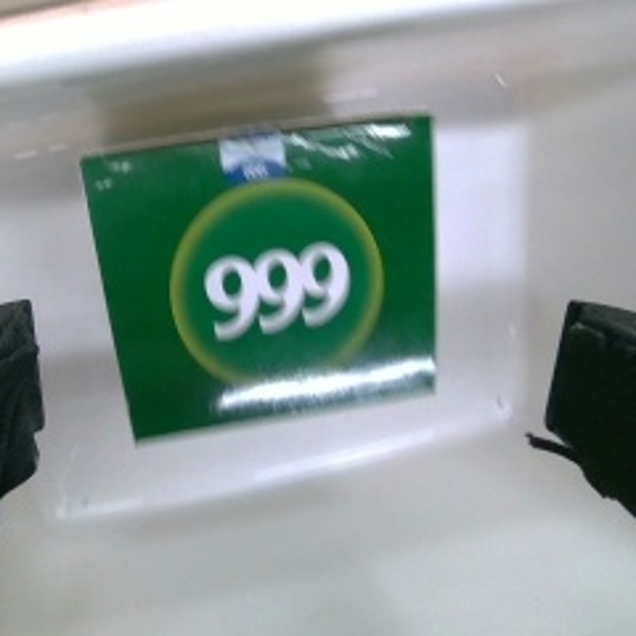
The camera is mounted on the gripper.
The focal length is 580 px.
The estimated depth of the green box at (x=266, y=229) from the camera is 139 millimetres.
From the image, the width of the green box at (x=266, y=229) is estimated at 83 millimetres.
